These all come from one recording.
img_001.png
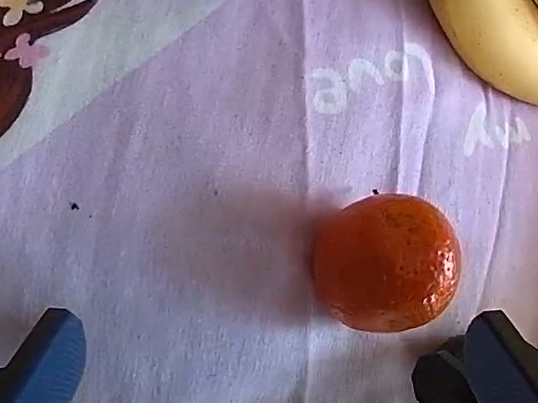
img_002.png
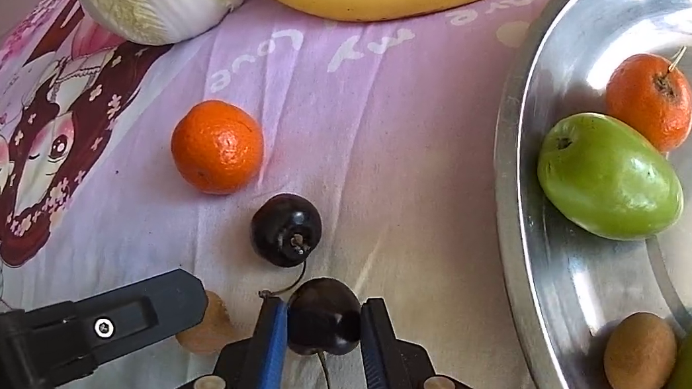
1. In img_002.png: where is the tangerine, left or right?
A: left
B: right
A
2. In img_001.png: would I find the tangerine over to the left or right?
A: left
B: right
B
